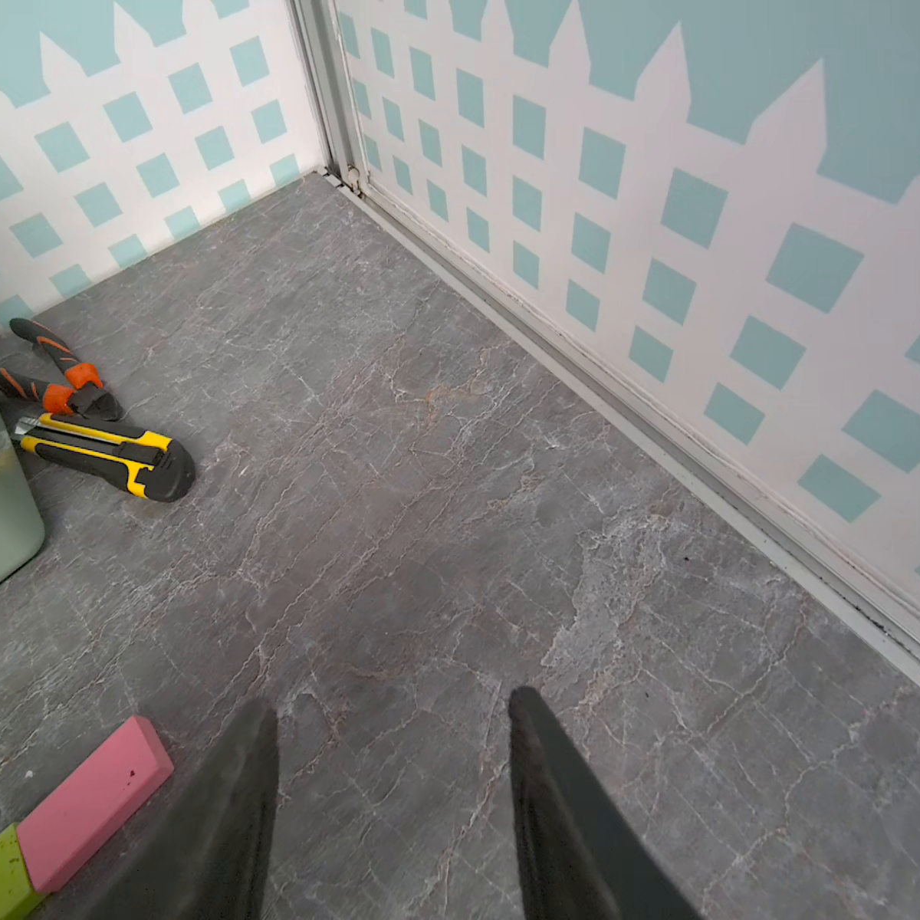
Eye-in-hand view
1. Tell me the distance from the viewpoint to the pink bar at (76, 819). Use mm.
Approximately 222 millimetres
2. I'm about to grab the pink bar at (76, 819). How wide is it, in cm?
Approximately 3.2 centimetres
